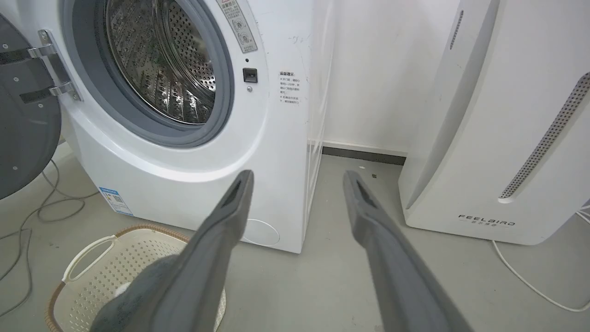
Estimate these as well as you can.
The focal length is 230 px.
Give the depth of pixel <300, 281> relative to the camera. Give it in mm.
Answer:
The depth is 578 mm.
Pixel <73, 175> and pixel <524, 274>: which is further from the camera?
Answer:
The farther one is pixel <73, 175>.
Determine whether pixel <197, 259> or pixel <542, 228> is closer to the camera.
Answer:
Pixel <197, 259>.
dist pixel <300, 269> to pixel <73, 175> in mm?
Answer:
My estimate is 1009 mm.
I want to know how far pixel <300, 269> is from the camera. Give it in mm.
Answer:
It's 602 mm away.
Looking at this photo, what's the depth of pixel <159, 141> in mm?
Answer:
495 mm, roughly.
